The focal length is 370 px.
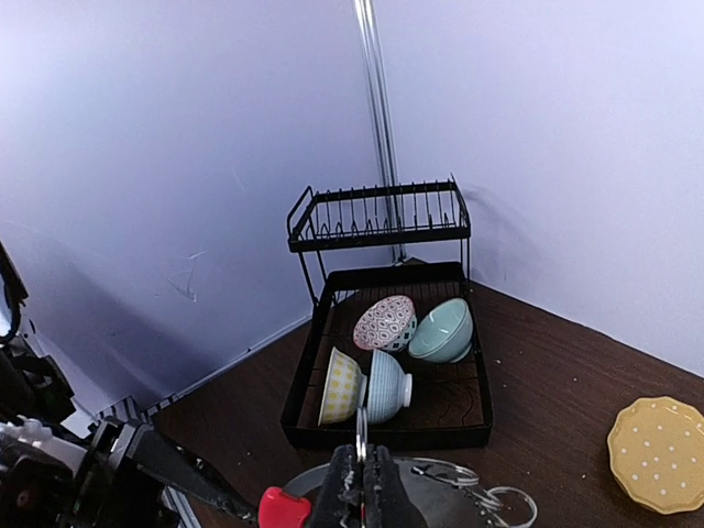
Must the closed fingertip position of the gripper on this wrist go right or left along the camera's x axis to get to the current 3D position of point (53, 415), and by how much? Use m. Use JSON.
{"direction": "left", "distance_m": 0.227}

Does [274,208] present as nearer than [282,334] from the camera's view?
Yes

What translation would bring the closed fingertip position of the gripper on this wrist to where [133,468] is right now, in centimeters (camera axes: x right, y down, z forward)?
(-11.2, 4.7, 5.0)

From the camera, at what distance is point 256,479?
46.2cm

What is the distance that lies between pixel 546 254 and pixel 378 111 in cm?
47.1

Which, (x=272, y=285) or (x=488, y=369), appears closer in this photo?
(x=488, y=369)

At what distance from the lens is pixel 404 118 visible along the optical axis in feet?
2.534

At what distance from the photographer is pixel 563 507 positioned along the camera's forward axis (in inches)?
13.70

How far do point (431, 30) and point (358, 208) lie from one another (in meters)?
0.420

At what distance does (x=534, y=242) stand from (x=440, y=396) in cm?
33.7

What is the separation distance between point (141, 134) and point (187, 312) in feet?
1.115

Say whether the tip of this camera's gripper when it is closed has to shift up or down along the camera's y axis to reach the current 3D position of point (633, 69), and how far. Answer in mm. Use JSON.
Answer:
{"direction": "up", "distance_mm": 327}

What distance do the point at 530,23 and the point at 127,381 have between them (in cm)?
96.1

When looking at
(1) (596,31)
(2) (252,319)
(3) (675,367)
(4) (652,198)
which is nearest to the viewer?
(1) (596,31)

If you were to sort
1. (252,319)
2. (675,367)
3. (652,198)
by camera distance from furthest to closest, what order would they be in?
(252,319) → (675,367) → (652,198)

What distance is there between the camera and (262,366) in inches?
26.44

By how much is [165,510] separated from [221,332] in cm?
58.9

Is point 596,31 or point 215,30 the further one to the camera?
point 215,30

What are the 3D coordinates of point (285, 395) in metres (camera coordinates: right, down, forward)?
(-0.122, 0.229, 0.601)

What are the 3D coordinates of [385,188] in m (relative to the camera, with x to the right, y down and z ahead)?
(0.053, -0.133, 0.683)

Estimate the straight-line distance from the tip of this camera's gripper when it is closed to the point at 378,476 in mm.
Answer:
20

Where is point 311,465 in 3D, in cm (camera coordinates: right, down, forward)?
(-6.4, 29.1, 47.4)

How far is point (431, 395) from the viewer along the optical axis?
0.542 m

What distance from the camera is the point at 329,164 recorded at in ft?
2.550

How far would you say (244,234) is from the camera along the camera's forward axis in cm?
70.0

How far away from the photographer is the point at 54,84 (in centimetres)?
39.2

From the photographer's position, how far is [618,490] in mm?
340
